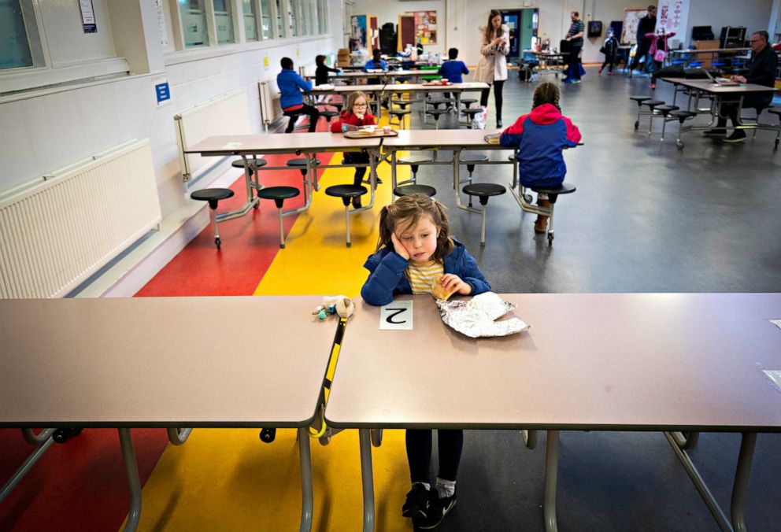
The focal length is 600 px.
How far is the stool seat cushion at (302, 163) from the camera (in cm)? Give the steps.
Edge pixels: (286, 163), (320, 163)
Real size ~ 32.9 cm
Size in pixels = 320 - 286 = 34 px
Distance from the camera = focal length * real size / size in pixels = 600 * 32.9 / 34 = 580.6 cm
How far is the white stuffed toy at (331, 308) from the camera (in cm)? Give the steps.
Edge pixels: (312, 312), (354, 309)
Real size ~ 13.5 cm
Size in pixels = sqrt((354 - 312)**2 + (312 - 309)**2) = 42 px
Distance from the camera = focal length * real size / size in pixels = 600 * 13.5 / 42 = 192.9 cm
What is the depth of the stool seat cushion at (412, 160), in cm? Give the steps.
Edge pixels: (396, 161), (432, 157)
Real size ~ 32.6 cm
Size in pixels = sqrt((432 - 396)**2 + (161 - 157)**2) = 36 px
Distance from the camera = focal length * real size / size in pixels = 600 * 32.6 / 36 = 543.3 cm
